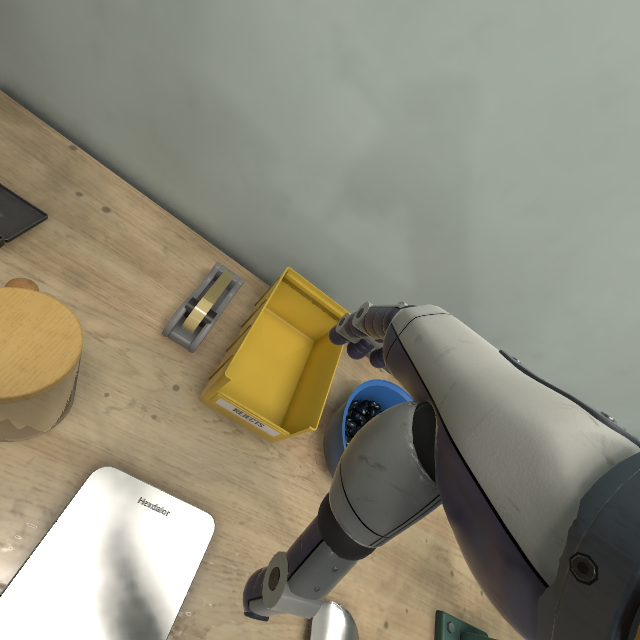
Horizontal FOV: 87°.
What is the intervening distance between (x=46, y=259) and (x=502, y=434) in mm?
609

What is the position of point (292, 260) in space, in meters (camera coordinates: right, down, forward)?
(-0.053, -0.115, 0.653)

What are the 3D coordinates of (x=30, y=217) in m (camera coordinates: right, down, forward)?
(-0.426, -0.151, 0.496)

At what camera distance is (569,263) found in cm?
50.2

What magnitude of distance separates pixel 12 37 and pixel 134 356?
1.685 ft

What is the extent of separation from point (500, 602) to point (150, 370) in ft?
1.700

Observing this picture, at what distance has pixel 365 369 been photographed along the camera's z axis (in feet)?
2.476

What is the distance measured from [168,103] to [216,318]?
33.1 cm

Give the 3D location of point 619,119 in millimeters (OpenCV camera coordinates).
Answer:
(332, -223, 374)

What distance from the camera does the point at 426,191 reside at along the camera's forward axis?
19.23 inches

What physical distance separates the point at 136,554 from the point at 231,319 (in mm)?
358

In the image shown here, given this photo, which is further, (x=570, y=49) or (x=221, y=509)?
(x=221, y=509)

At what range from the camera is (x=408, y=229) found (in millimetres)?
538

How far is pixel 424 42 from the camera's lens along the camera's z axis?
0.376 meters

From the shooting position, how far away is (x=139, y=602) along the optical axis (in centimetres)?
36.8

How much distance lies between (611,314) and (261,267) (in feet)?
2.013

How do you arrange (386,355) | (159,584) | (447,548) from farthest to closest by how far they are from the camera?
(447,548) → (159,584) → (386,355)

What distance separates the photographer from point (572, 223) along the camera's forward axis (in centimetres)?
46.2

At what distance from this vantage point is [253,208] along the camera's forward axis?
0.595 metres

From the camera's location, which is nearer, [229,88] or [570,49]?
[570,49]

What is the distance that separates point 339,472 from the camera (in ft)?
0.350

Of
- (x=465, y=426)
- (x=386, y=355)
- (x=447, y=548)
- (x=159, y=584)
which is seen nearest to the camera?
(x=465, y=426)

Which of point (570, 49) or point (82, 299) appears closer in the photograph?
point (570, 49)
